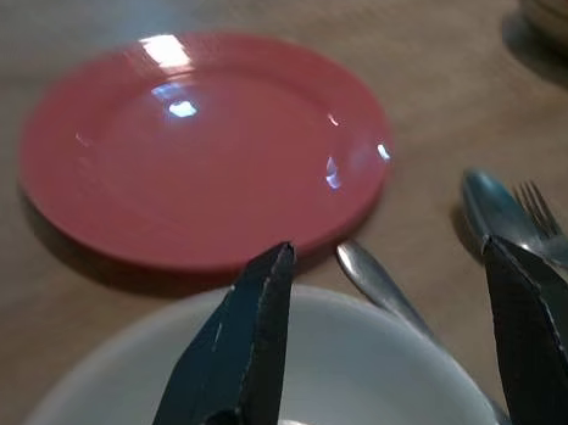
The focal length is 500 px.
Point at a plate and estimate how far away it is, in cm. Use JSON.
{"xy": [188, 152], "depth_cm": 27.2}
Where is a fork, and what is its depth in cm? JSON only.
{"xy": [553, 245], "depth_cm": 25.7}
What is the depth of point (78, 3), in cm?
37.7
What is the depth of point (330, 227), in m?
0.243
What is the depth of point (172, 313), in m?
0.174
